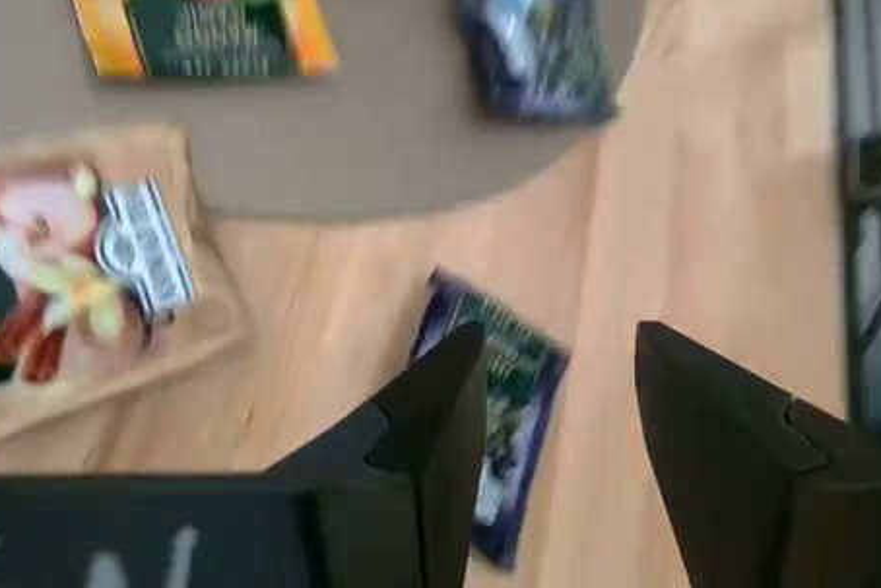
Input: Which vertical edge of the frame is the closest one to the beige sachet at (16,286), left or right?
Output: Left
Input: If the beige sachet at (16,286) were moved to the opposite side of the gripper, would it then be to the left of the gripper from the camera's view?
Output: No
